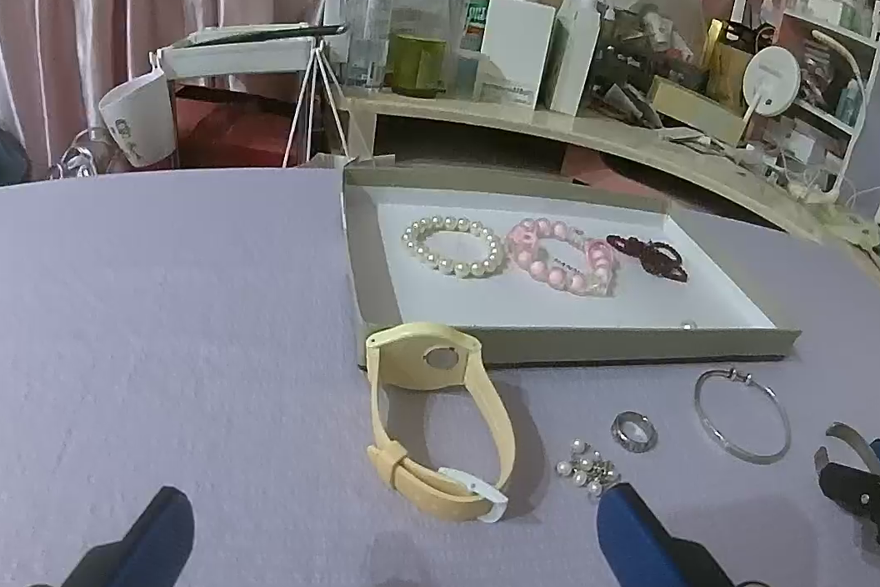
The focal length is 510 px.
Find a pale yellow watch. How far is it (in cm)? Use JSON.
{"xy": [410, 356], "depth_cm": 21.3}
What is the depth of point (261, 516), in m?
0.18
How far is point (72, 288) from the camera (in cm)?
26.6
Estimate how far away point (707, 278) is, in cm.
35.8
